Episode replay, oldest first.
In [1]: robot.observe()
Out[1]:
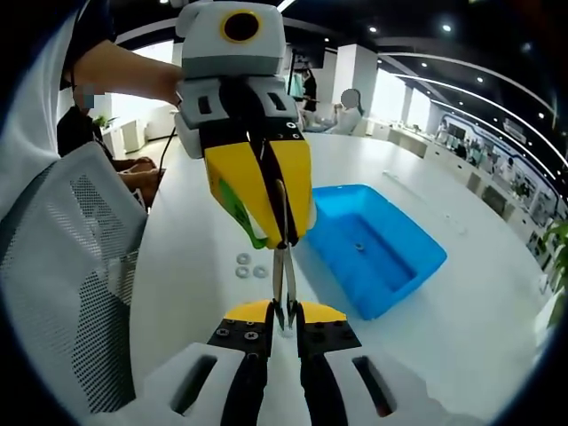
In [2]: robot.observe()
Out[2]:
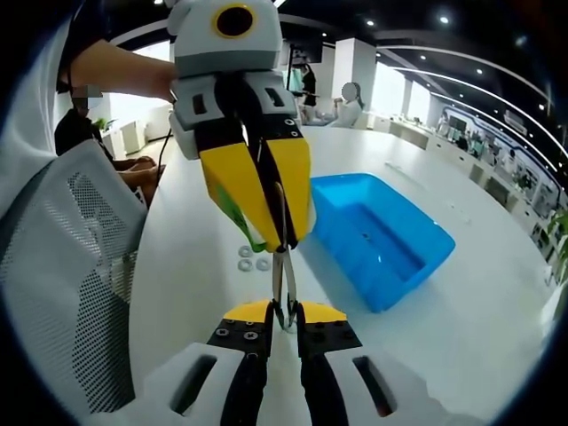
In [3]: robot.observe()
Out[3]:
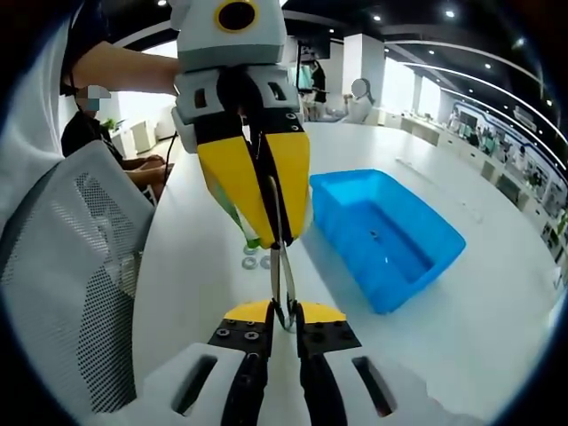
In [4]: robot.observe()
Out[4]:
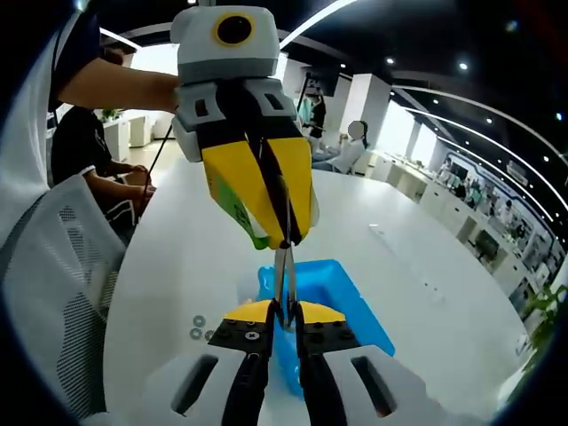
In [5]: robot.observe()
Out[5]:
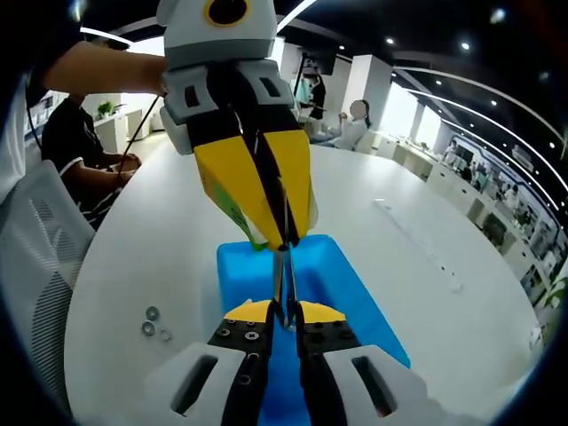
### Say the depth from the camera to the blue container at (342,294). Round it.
17 centimetres

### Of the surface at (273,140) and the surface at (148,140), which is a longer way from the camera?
the surface at (148,140)

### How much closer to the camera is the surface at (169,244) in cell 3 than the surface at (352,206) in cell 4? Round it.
40 centimetres

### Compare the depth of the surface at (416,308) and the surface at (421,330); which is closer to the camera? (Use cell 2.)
the surface at (421,330)

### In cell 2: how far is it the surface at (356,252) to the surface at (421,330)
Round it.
11 centimetres

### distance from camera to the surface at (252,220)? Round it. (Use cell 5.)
7 centimetres

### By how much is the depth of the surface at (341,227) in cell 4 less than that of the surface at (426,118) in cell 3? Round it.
307 centimetres

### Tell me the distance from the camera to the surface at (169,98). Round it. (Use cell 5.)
7 centimetres

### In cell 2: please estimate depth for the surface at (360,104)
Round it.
180 centimetres

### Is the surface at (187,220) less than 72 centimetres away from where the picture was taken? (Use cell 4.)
yep

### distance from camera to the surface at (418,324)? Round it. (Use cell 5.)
17 centimetres

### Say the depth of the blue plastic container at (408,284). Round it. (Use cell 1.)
13 centimetres

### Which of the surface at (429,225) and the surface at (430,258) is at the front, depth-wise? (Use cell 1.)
the surface at (430,258)

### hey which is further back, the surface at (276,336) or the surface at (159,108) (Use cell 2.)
the surface at (159,108)

